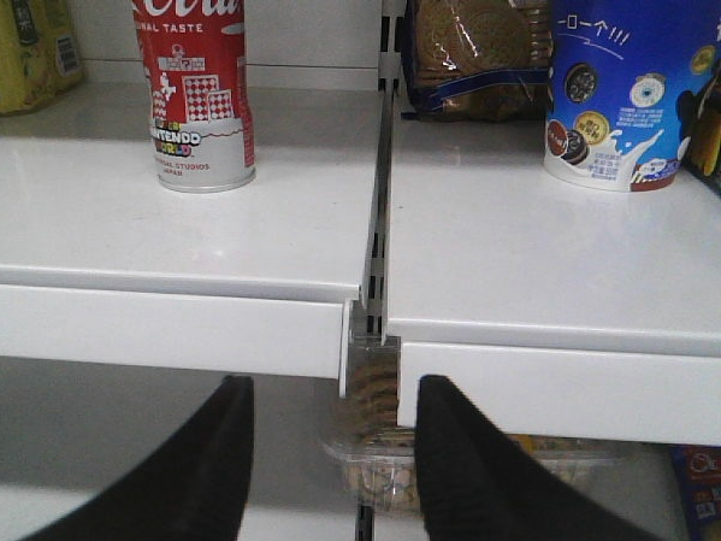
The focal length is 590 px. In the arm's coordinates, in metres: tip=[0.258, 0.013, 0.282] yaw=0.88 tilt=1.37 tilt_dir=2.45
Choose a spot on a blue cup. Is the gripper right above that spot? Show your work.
Blue cup: pixel (618, 98)
Going straight down, the gripper lands at: (334, 509)
Offset right in the image: about 0.133 m
Offset up in the image: about 0.193 m
Image right, in the arm's axes = (cos(yaw), sin(yaw)) = (cos(0.88), sin(0.88)) = (0.637, 0.771)
Image up, in the arm's axes = (-sin(yaw), cos(yaw)) = (-0.771, 0.637)
Move = offset right * image right + offset up * image up = 0.133 * (0.637, 0.771) + 0.193 * (-0.771, 0.637) = (-0.064, 0.225) m
New position = tip + move = (0.258, 0.013) + (-0.064, 0.225) = (0.194, 0.238) m
Distance to move = sqrt((-0.064)^2 + 0.225^2) = 0.234 m
Lined up (within 0.02 m)? 0.234 >= 0.02, so no
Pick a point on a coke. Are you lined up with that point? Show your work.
Coke: pixel (195, 103)
Going straight down, the gripper lands at: (334, 509)
Offset right in the image: about -0.064 m
Offset up in the image: about 0.199 m
Image right, in the arm's axes = (cos(yaw), sin(yaw)) = (cos(0.88), sin(0.88)) = (0.637, 0.771)
Image up, in the arm's axes = (-sin(yaw), cos(yaw)) = (-0.771, 0.637)
Move = offset right * image right + offset up * image up = -0.064 * (0.637, 0.771) + 0.199 * (-0.771, 0.637) = (-0.194, 0.077) m
New position = tip + move = (0.258, 0.013) + (-0.194, 0.077) = (0.064, 0.090) m
Distance to move = sqrt((-0.194)^2 + 0.077^2) = 0.209 m
Lined up (within 0.02 m)? 0.209 >= 0.02, so no
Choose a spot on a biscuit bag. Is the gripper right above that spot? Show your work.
Biscuit bag: pixel (476, 54)
Going straight down, the gripper lands at: (334, 509)
Offset right in the image: about 0.096 m
Offset up in the image: about 0.325 m
Image right, in the arm's axes = (cos(yaw), sin(yaw)) = (cos(0.88), sin(0.88)) = (0.637, 0.771)
Image up, in the arm's axes = (-sin(yaw), cos(yaw)) = (-0.771, 0.637)
Move = offset right * image right + offset up * image up = 0.096 * (0.637, 0.771) + 0.325 * (-0.771, 0.637) = (-0.189, 0.281) m
New position = tip + move = (0.258, 0.013) + (-0.189, 0.281) = (0.069, 0.294) m
Distance to move = sqrt((-0.189)^2 + 0.281^2) = 0.339 m
Lined up (within 0.02 m)? 0.339 >= 0.02, so no
